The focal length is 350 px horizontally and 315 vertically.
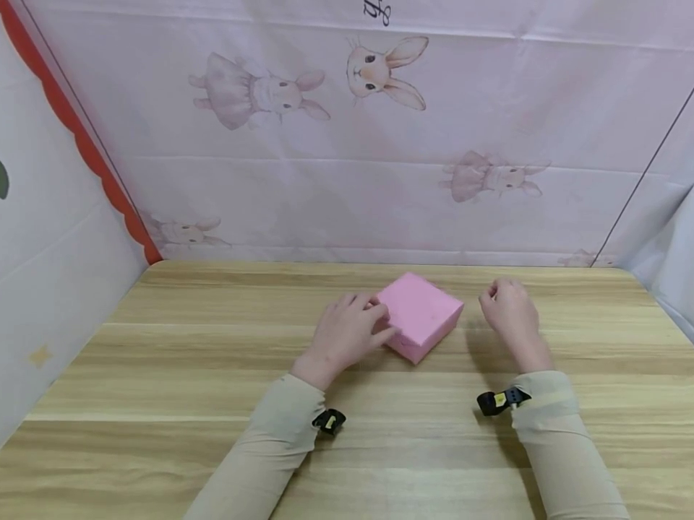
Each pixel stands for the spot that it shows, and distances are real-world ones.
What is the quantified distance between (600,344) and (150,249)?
0.863m

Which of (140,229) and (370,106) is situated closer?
(370,106)

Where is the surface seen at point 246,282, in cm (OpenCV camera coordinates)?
(-19.1, 4.9, 69.9)

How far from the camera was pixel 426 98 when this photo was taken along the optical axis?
1.687ft

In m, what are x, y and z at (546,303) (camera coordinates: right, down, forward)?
(0.383, 0.092, 0.628)

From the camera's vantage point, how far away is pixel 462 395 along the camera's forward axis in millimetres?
479

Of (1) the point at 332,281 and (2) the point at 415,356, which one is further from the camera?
(1) the point at 332,281

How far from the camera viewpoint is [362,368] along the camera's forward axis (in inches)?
20.81

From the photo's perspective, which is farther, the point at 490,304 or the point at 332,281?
the point at 332,281

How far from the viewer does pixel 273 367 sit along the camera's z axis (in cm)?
54.7

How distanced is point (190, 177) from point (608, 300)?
31.92 inches

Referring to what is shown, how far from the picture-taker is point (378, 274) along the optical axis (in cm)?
72.1

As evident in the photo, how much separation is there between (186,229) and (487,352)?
604 millimetres

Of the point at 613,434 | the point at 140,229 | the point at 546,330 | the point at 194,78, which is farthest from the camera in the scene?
the point at 140,229

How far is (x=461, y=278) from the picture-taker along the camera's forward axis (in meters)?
0.686

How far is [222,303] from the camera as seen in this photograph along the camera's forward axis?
655 millimetres

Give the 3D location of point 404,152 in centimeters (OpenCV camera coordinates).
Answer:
(9.7, -20.1, 57.8)

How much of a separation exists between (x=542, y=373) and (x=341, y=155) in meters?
0.465

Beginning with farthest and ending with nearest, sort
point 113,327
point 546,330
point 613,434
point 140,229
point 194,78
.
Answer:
1. point 140,229
2. point 113,327
3. point 546,330
4. point 194,78
5. point 613,434

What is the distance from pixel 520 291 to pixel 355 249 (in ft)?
1.139

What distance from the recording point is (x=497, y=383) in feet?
1.624

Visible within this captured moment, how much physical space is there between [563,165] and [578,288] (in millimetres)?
279

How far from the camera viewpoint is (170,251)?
29.69 inches
